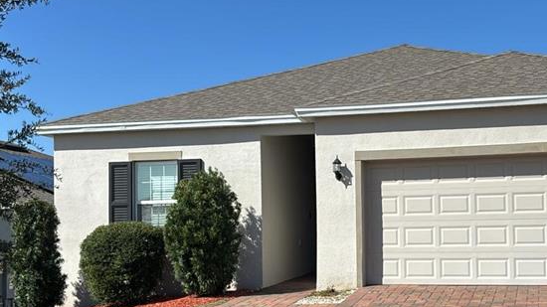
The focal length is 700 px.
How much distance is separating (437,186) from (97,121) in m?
6.82

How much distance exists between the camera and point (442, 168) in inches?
454

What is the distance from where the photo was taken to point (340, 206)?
11879mm

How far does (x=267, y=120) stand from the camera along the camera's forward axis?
13.0m

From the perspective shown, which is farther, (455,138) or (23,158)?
(455,138)

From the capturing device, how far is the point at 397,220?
11.8m

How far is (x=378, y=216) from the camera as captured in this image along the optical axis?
1187 centimetres

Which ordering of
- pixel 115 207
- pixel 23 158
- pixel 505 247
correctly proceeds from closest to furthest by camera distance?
pixel 23 158, pixel 505 247, pixel 115 207

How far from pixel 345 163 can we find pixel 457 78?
2526mm

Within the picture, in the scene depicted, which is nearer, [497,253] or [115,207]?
[497,253]

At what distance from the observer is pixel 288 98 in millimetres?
14201

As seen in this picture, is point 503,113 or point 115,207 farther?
point 115,207

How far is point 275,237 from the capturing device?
13.6 m

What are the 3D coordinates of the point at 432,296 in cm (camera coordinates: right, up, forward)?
(244, -220, 1044)

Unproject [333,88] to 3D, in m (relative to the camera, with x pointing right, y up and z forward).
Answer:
(1.29, 1.37, 14.87)

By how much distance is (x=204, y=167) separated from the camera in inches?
530

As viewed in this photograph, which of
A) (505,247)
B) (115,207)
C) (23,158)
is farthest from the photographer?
(115,207)

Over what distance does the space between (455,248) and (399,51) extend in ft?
25.2

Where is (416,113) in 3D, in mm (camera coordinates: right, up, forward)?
(2373, 663, 11476)

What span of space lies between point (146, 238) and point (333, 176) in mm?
3543

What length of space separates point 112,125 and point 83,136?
0.83m

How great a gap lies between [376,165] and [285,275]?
11.2 ft

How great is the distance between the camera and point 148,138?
13.9 metres
